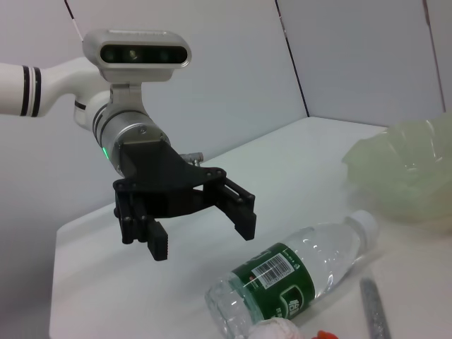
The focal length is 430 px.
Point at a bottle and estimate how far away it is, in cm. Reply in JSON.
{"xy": [277, 284], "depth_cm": 35.7}
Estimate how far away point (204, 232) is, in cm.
61.7
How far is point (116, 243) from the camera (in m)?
0.690
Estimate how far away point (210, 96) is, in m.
0.923
